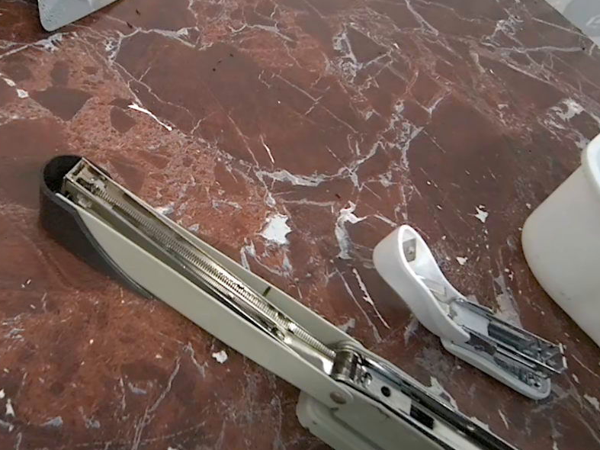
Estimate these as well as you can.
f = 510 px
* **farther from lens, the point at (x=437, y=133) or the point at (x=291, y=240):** The point at (x=437, y=133)
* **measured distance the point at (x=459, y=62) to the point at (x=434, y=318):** 29.6 cm
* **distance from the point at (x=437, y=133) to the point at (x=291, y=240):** 17.9 cm
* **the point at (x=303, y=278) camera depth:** 26.6 cm
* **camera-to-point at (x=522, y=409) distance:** 28.9 cm
